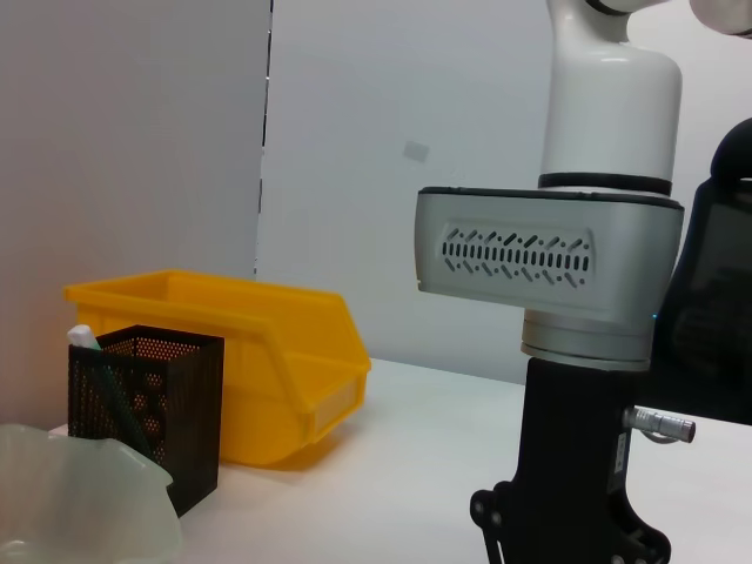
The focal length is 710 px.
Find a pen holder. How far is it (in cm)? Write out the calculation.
Position in the image: (147, 411)
Opposite edges: (68, 416), (220, 423)
Apparent size = √((220 − 68)² + (423 − 416)²) = 152 px
True size ≈ 9.7 cm
Depth = focal length × true size ÷ apparent size = 710 × 9.7 ÷ 152 = 45.3 cm
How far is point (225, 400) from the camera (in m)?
0.537
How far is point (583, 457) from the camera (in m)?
0.310
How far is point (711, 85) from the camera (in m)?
2.313
